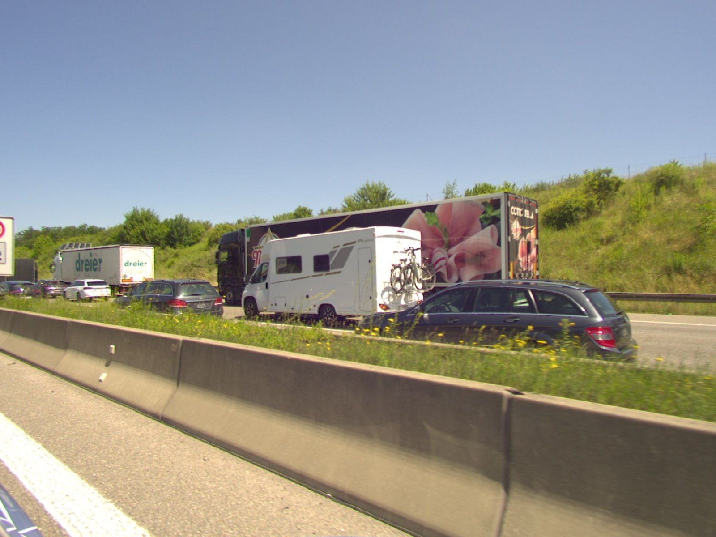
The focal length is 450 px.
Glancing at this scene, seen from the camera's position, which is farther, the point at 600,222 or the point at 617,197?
the point at 617,197

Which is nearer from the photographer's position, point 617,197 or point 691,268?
point 691,268

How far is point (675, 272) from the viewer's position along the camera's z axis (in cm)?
2042

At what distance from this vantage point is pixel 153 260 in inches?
1362

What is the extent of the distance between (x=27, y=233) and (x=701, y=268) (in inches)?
1061

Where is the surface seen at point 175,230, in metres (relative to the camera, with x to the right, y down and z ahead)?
(-24.30, -4.88, 58.61)

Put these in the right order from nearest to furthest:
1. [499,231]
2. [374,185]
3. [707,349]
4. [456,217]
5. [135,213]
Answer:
[707,349], [499,231], [456,217], [374,185], [135,213]

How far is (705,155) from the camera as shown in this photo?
93.3 ft

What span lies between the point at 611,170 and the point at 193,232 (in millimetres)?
49063

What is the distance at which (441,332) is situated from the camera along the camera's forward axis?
7.01 metres

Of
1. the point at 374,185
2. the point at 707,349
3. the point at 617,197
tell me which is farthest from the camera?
the point at 374,185

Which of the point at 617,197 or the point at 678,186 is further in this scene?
the point at 617,197

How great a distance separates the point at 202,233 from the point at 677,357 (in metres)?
62.2

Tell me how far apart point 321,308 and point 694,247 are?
18.8 metres

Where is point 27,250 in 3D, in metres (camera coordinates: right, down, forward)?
(-11.82, -0.61, 15.64)

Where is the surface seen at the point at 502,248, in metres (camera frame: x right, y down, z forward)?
(4.42, -0.60, 13.80)

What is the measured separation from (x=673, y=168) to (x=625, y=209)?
4.03 metres

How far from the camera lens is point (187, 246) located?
5916cm

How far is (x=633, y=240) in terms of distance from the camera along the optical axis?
23.9 m

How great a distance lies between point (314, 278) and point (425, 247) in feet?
11.8

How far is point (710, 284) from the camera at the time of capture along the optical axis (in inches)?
735

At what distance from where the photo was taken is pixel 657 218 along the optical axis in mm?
24535

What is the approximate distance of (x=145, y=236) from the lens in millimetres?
62528
